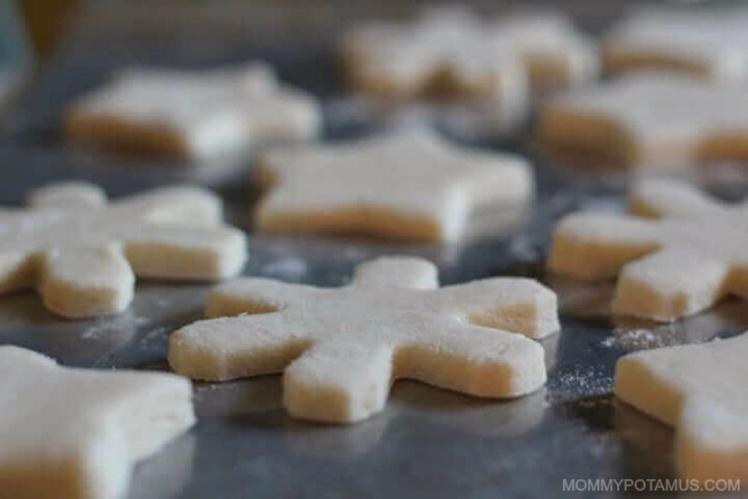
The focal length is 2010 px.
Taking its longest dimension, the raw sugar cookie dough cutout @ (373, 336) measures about 0.073 m.
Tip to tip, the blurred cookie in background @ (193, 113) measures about 0.069 m.
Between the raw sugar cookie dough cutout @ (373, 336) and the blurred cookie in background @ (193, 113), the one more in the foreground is the raw sugar cookie dough cutout.
